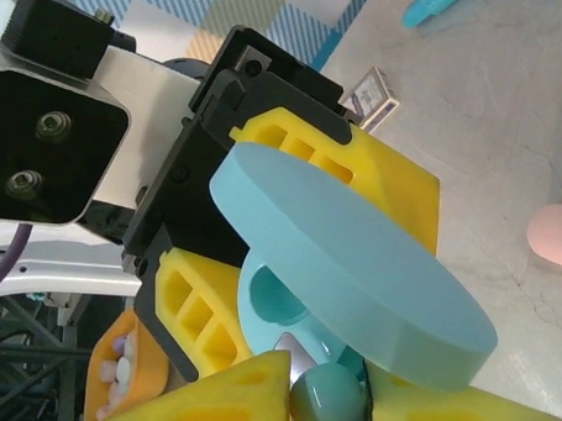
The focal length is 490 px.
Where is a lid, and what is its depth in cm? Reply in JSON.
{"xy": [346, 262], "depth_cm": 7.1}
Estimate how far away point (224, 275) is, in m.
0.14
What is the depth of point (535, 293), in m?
0.36
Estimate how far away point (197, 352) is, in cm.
13.2
